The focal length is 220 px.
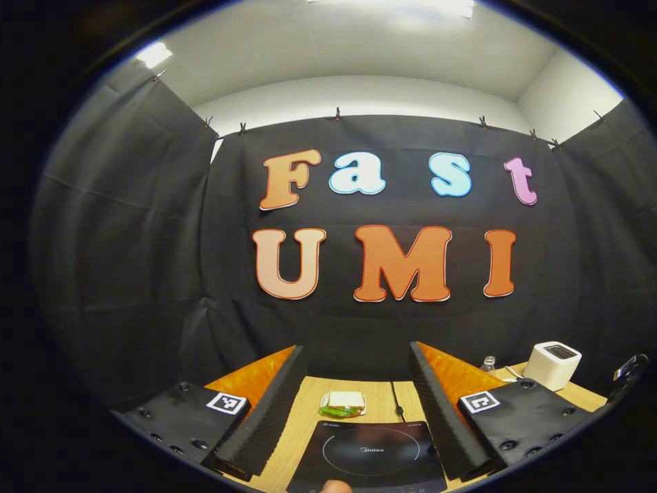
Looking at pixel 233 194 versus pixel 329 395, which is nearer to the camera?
pixel 329 395

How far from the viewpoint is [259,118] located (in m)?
1.452

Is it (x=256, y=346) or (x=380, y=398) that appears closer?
(x=380, y=398)

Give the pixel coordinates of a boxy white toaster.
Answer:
(552,365)

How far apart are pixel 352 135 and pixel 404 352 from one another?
1.144 m

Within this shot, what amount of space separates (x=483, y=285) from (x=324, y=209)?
712mm

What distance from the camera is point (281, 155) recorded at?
104.0 centimetres

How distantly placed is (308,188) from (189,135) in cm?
87.1

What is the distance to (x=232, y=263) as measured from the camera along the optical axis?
92.0 cm

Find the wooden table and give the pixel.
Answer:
[308, 418]

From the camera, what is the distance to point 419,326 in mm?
696

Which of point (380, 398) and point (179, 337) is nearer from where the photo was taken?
point (380, 398)

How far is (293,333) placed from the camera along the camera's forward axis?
32.28 inches

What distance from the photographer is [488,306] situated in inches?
24.24

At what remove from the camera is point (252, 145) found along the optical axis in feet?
3.748

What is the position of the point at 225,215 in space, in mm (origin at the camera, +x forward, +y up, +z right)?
(977, 171, -506)

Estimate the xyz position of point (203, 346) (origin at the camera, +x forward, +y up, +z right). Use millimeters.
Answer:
(715, -463, -536)

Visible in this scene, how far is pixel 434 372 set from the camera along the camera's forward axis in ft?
0.302

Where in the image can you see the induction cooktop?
(369,455)

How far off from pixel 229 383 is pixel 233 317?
35.64 inches
